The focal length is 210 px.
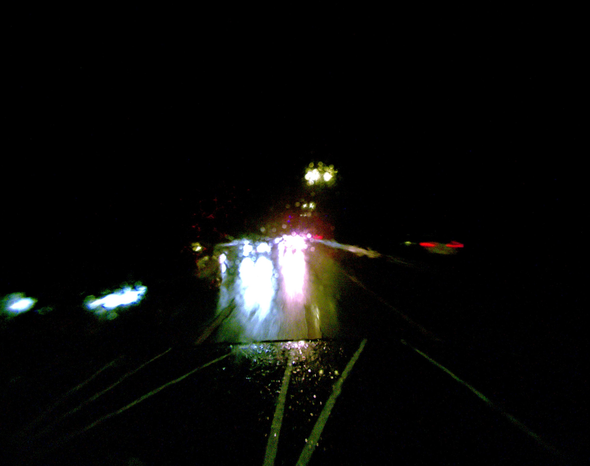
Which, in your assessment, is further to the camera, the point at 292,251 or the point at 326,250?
the point at 292,251

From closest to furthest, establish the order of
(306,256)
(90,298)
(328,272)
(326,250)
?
1. (90,298)
2. (328,272)
3. (306,256)
4. (326,250)

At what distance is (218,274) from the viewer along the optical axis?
6.60 meters

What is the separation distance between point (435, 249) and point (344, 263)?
14.3 ft

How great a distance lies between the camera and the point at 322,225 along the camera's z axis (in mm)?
30686

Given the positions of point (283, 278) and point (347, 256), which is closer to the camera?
point (283, 278)

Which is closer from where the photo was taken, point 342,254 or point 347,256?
point 347,256

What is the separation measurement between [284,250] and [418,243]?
14003 millimetres

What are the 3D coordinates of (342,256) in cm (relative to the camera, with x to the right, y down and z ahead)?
(320, 149, 1446)

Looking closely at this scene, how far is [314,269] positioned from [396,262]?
3.86 meters

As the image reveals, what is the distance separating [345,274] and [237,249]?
67.5ft

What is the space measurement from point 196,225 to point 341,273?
161ft

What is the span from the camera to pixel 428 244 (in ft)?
34.2

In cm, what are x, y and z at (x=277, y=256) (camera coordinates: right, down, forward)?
(-149, 168, 1656)

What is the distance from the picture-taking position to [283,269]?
34.0ft

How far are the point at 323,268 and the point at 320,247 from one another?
15.0 m

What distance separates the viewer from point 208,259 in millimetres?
6148

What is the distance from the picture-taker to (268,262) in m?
13.2

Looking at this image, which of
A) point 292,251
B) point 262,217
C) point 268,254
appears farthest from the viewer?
point 262,217

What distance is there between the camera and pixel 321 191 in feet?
100

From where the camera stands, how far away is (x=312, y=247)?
26.0 metres

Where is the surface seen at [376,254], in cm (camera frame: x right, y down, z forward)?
(356, 85, 914)

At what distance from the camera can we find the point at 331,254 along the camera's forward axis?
16.6 meters
